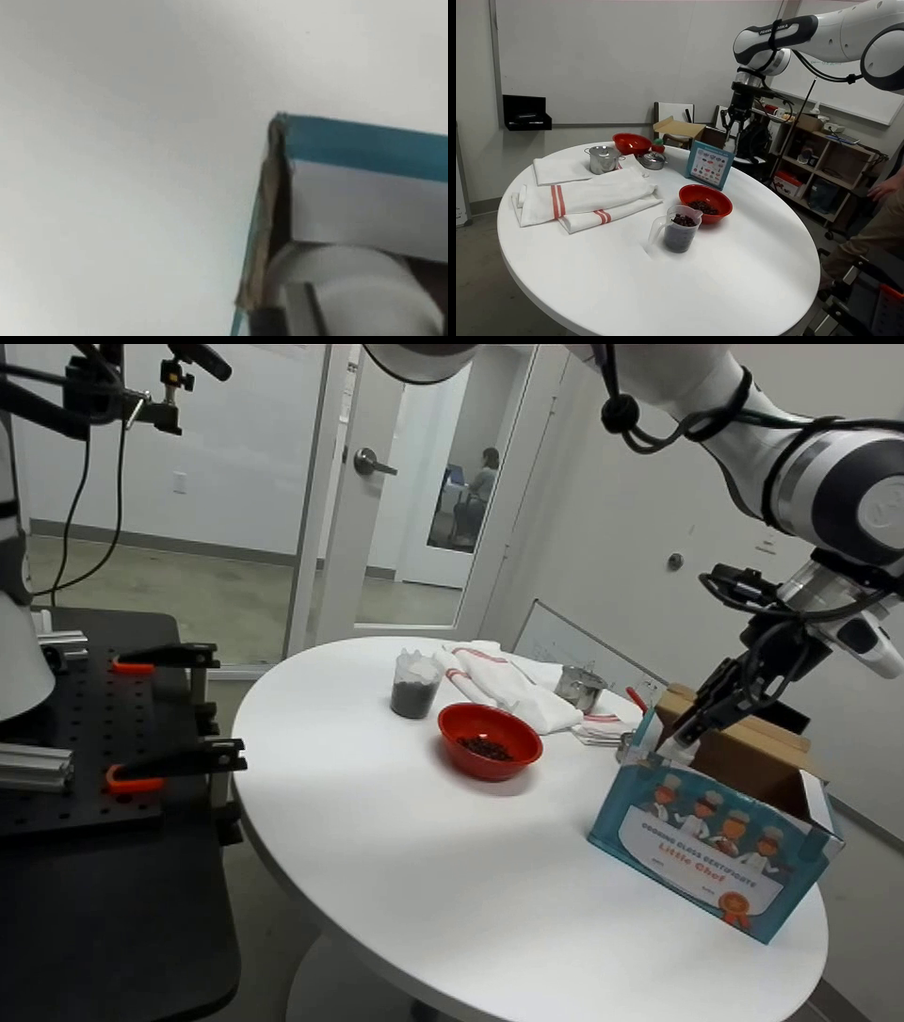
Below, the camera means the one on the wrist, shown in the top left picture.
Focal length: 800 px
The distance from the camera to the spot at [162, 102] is 35 centimeters.
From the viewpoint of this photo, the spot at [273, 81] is 35 centimeters away.
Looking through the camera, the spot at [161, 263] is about 35 centimeters away.
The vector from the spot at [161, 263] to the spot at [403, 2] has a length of 15 centimeters.
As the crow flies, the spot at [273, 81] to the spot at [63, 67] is 9 centimeters.
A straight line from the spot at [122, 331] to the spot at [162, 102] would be 10 centimeters long.
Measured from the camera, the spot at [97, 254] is 35 centimeters away.
